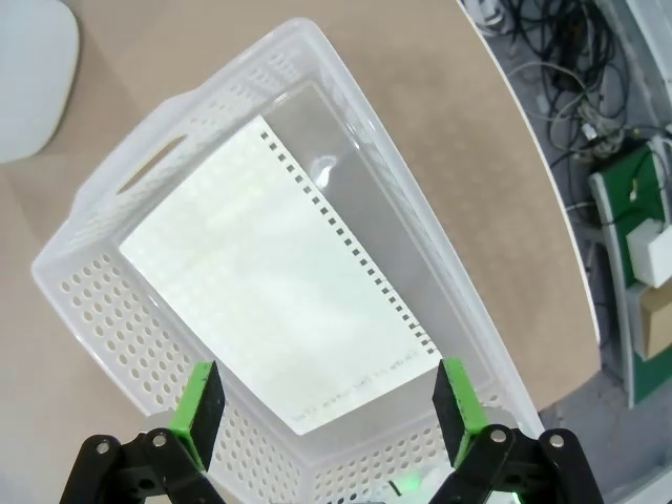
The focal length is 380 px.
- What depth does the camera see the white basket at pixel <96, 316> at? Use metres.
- 0.210 m
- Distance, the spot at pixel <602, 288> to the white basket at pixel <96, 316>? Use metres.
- 1.397 m
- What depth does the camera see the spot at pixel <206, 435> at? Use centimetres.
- 10.7 cm
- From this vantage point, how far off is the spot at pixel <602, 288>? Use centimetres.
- 109.5 cm
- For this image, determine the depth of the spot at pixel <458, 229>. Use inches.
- 9.4 in
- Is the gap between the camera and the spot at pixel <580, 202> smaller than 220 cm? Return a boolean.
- true
